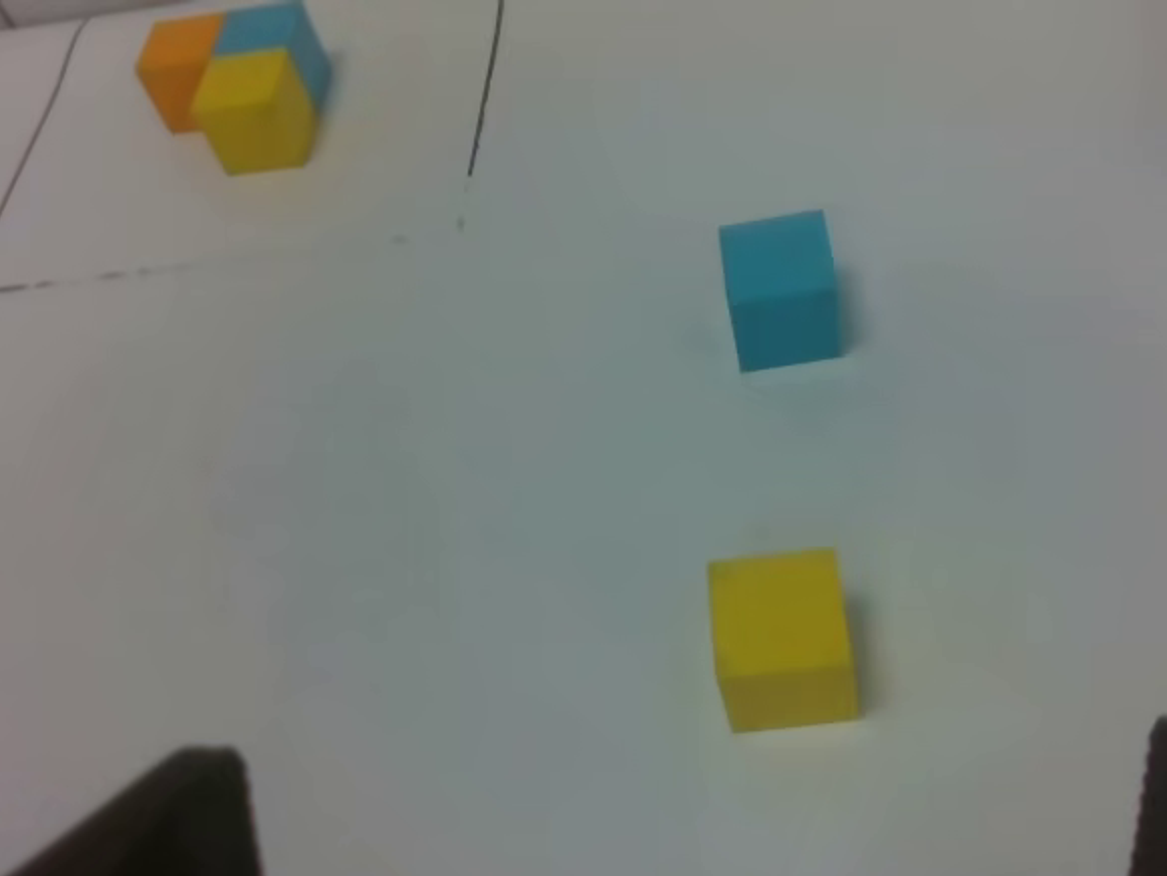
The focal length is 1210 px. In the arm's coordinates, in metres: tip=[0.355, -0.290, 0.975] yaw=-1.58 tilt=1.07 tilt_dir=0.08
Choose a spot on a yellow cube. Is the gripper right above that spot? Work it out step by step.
Yellow cube: at (782, 635)
Going straight down, the gripper lands: below the picture
Error right in the picture: about 0.009 m
Error up in the picture: about 0.132 m
Picture right, in the arm's axes = (cos(yaw), sin(yaw)) = (cos(-1.58), sin(-1.58)) = (-0.009, -1.000)
Picture up, in the arm's axes = (-sin(yaw), cos(yaw)) = (1.000, -0.009)
Move = error right * picture right + error up * picture up = 0.009 * (-0.009, -1.000) + 0.132 * (1.000, -0.009) = (0.132, -0.010) m
New position = tip + move = (0.355, -0.290) + (0.132, -0.010) = (0.487, -0.300) m
Length of the move = sqrt(0.132^2 + (-0.010)^2) = 0.132 m
Lined up (within 0.02 m)? 0.132 >= 0.02, so no
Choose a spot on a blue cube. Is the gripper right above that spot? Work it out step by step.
Blue cube: at (780, 292)
Going straight down, the gripper lands: below the picture
Error right in the picture: about 0.019 m
Error up in the picture: about 0.266 m
Picture right, in the arm's axes = (cos(yaw), sin(yaw)) = (cos(-1.58), sin(-1.58)) = (-0.009, -1.000)
Picture up, in the arm's axes = (-sin(yaw), cos(yaw)) = (1.000, -0.009)
Move = error right * picture right + error up * picture up = 0.019 * (-0.009, -1.000) + 0.266 * (1.000, -0.009) = (0.266, -0.021) m
New position = tip + move = (0.355, -0.290) + (0.266, -0.021) = (0.621, -0.311) m
Length of the move = sqrt(0.266^2 + (-0.021)^2) = 0.267 m
Lined up (within 0.02 m)? 0.267 >= 0.02, so no
